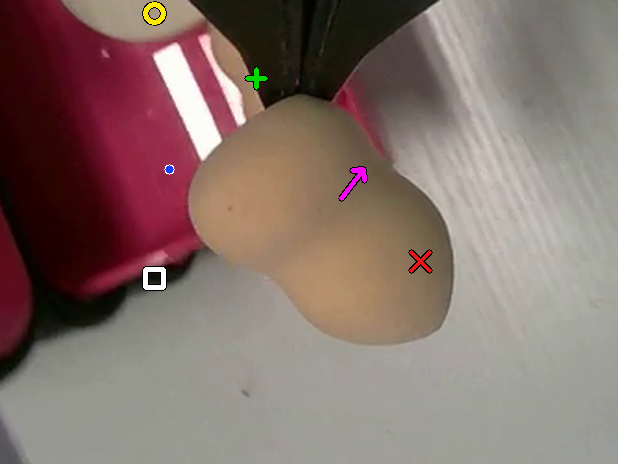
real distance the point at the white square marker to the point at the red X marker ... 25.6 cm
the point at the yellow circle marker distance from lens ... 26.7 cm
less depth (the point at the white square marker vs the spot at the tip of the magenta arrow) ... The spot at the tip of the magenta arrow
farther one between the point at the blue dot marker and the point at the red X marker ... The point at the blue dot marker
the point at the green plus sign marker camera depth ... 12.1 cm
